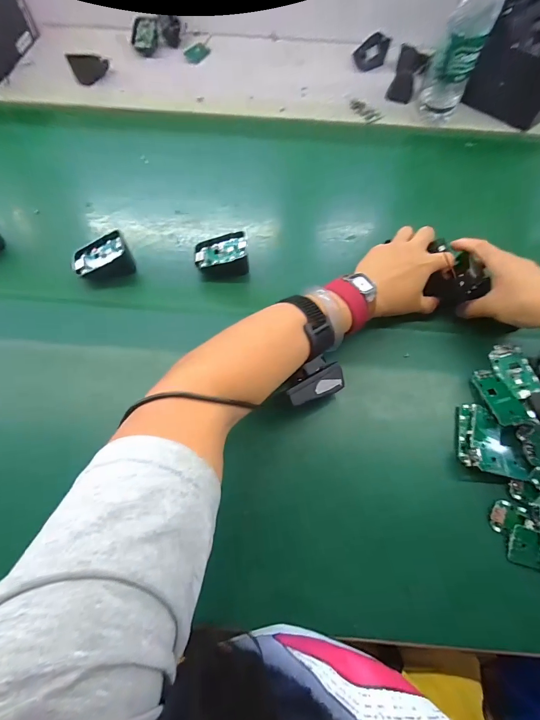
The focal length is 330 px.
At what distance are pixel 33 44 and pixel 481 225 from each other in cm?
112.8

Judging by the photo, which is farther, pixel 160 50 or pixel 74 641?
pixel 160 50

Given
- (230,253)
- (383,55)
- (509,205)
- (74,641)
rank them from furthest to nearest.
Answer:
(509,205) > (383,55) > (230,253) > (74,641)

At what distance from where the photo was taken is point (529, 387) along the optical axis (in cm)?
34.6

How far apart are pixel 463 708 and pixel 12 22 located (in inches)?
48.35

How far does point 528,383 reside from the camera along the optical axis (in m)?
0.348

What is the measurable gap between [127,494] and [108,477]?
0.051 ft

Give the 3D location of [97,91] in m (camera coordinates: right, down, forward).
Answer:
(-0.316, -0.493, 0.613)

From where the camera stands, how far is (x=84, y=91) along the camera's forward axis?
610 mm

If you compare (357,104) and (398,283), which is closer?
(398,283)

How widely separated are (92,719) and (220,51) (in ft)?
3.031

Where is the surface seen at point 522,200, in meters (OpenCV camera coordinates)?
(0.625, -0.395, 0.828)

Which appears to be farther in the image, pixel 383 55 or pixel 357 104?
pixel 383 55

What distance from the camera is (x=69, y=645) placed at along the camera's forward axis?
0.380 ft

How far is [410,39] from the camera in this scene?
0.613 m

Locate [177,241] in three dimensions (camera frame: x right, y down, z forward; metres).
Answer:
(-0.125, -0.160, 0.453)

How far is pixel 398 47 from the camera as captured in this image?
0.628 metres

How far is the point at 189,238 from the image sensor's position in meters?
0.455

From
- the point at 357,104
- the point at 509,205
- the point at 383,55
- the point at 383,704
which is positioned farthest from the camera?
the point at 509,205

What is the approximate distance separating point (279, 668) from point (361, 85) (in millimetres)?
836

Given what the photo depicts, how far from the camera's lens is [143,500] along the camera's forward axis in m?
0.163

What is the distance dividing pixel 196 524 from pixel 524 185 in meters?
1.046

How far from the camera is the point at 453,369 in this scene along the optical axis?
0.368 m
